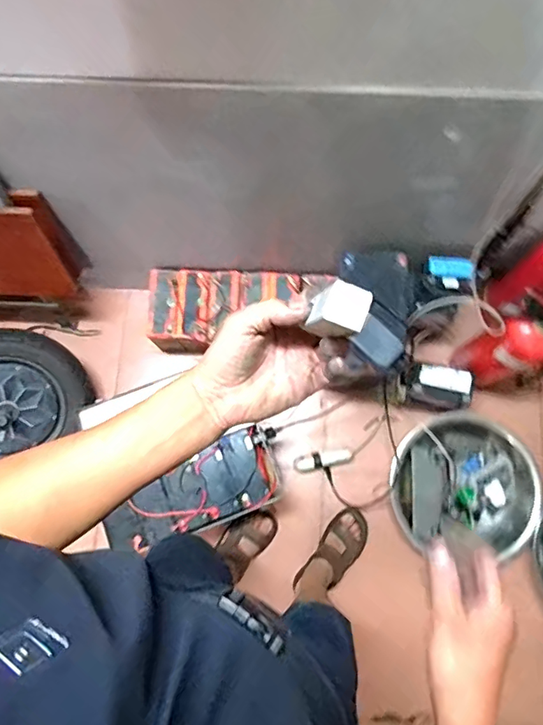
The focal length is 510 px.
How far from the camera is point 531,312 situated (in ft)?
3.335

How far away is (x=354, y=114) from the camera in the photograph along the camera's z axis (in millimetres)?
1148

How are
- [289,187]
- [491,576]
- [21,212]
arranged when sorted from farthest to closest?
[289,187]
[21,212]
[491,576]

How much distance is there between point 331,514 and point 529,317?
667mm

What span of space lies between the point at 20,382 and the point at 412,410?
3.207 ft

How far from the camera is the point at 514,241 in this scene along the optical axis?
3.782 feet

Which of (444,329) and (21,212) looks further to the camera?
(444,329)

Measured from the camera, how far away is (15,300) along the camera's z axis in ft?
4.282

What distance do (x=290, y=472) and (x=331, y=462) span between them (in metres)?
0.110

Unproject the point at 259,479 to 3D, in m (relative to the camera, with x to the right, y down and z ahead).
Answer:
(-0.029, 0.275, 1.189)

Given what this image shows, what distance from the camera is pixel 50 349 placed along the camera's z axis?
1.252m

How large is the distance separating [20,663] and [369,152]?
48.27 inches

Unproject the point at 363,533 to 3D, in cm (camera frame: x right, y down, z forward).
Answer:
(23.7, 43.9, 129.9)

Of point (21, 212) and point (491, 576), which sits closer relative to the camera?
point (491, 576)

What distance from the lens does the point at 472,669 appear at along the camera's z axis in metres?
0.380

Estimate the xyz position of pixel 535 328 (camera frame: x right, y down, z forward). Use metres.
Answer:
(0.533, -0.069, 1.016)

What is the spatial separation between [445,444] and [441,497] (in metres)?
0.135

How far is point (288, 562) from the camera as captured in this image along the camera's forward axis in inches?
50.26

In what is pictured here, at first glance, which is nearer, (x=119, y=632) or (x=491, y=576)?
(x=119, y=632)

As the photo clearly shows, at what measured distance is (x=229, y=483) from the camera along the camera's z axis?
1188 mm

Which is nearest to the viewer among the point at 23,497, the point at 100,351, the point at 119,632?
the point at 119,632

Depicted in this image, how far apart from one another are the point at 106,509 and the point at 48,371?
0.963 meters

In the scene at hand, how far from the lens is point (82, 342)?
1.451 metres
